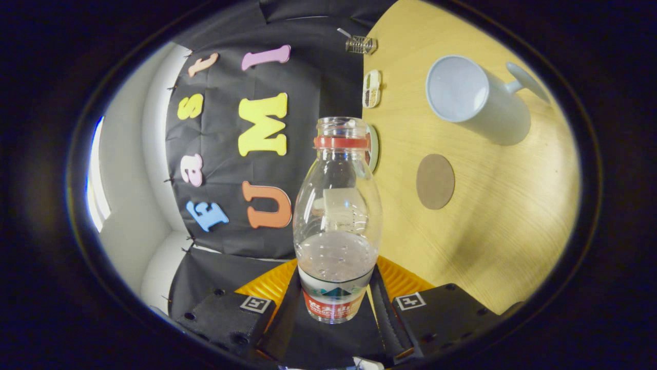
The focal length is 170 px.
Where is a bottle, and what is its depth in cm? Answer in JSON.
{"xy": [339, 212], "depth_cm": 8.8}
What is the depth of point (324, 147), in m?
0.088
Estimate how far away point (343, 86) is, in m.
0.623
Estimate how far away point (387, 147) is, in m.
0.455
